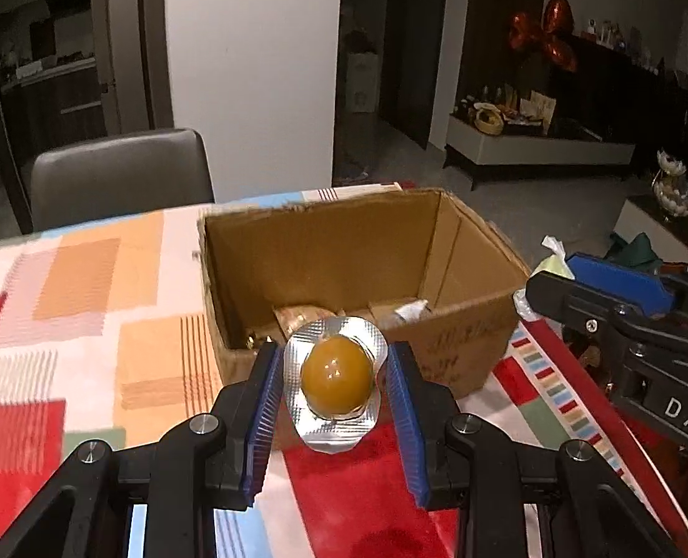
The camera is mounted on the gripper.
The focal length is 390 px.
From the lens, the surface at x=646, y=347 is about 3 inches away.
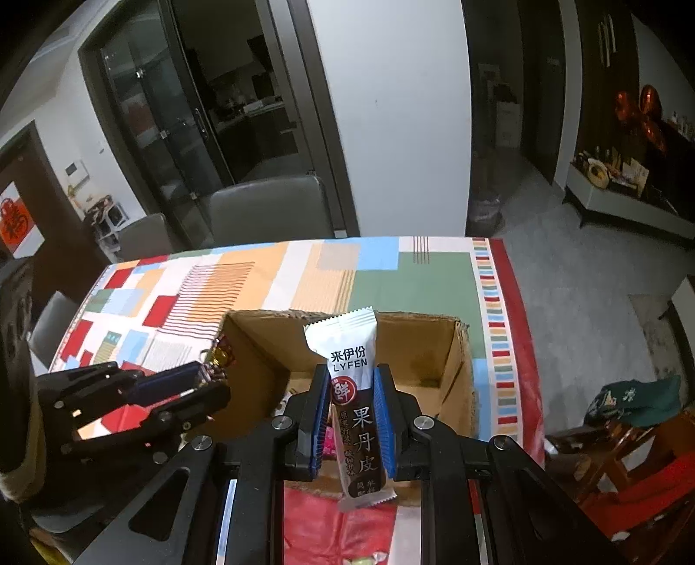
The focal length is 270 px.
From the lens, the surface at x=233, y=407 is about 10 inches away.
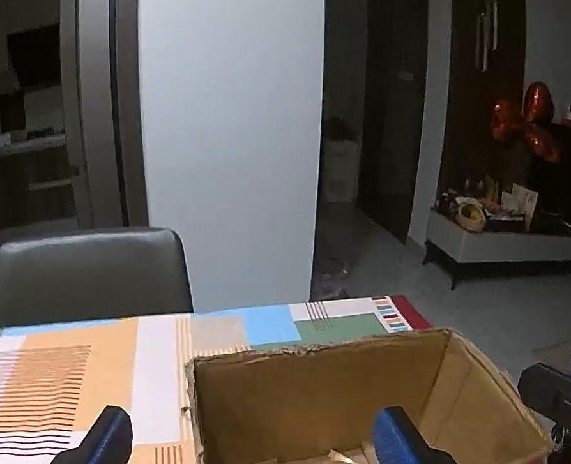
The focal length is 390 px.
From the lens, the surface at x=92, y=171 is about 54 inches away.
